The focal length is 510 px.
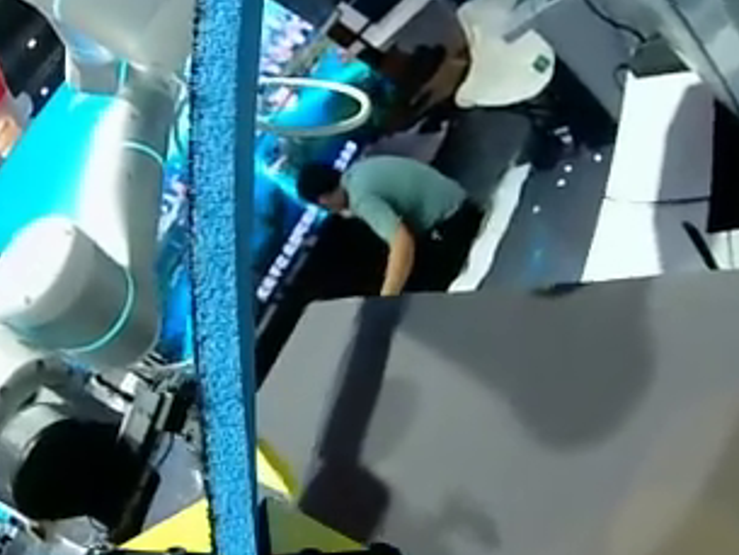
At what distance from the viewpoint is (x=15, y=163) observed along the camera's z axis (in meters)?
1.781

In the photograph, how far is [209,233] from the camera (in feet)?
0.217

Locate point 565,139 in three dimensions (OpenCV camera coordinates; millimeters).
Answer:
(842, -576, 2000)

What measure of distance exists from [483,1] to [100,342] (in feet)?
6.153

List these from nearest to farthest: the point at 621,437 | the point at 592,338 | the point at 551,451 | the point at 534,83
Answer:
the point at 621,437 < the point at 551,451 < the point at 592,338 < the point at 534,83

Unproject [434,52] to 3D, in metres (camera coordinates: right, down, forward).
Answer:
(0.561, -1.714, 3.665)

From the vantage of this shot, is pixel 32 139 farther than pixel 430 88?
No

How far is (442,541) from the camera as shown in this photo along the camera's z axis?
383 millimetres

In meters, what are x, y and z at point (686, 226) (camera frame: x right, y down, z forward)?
(0.303, -0.051, 0.416)

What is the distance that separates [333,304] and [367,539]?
50.7 centimetres

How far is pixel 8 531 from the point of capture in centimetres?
442.6

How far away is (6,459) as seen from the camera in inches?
8.13

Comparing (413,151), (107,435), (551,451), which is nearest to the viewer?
(107,435)

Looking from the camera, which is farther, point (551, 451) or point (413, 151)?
point (413, 151)

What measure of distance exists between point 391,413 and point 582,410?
0.256m

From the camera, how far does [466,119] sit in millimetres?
2967

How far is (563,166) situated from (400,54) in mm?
2549

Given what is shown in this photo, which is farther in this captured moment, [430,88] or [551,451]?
[430,88]

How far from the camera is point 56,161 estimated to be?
1.848 meters

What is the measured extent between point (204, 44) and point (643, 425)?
34.6cm

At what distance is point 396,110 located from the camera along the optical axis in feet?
12.058

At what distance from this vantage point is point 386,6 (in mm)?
4354

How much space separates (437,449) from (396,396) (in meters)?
0.120
